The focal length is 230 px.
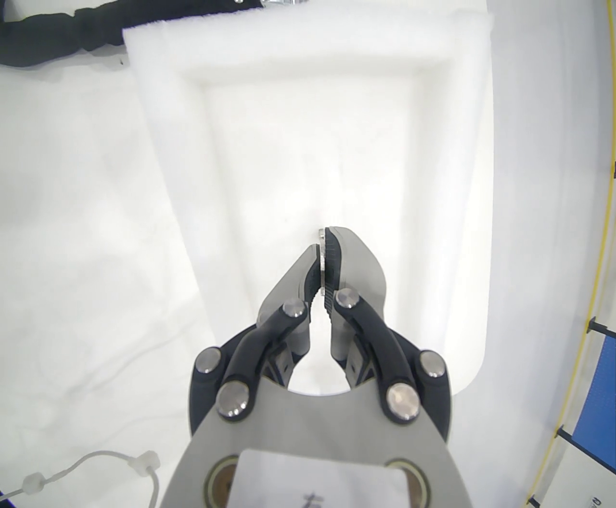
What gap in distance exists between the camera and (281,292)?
0.095 m

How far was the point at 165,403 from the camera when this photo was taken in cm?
18.7

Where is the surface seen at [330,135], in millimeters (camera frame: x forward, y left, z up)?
(196, -18, 90)

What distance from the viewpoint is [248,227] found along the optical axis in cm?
18.9

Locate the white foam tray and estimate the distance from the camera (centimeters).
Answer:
(159, 120), 15.4 centimeters

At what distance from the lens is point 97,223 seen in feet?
0.500

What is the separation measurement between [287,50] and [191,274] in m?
0.186

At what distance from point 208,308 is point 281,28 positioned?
223 mm

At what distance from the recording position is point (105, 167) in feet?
0.489

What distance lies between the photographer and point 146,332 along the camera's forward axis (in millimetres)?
175

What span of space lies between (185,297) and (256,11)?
219mm

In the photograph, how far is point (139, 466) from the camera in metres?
0.185

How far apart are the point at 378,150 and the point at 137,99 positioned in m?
0.193

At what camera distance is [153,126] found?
0.155m

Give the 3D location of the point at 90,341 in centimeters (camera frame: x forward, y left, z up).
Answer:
(16.0, 16.6, -7.6)

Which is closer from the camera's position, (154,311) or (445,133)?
(154,311)

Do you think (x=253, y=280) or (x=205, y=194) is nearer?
(x=205, y=194)

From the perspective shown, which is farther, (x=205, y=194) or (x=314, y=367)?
(x=314, y=367)

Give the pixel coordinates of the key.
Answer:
(322, 262)
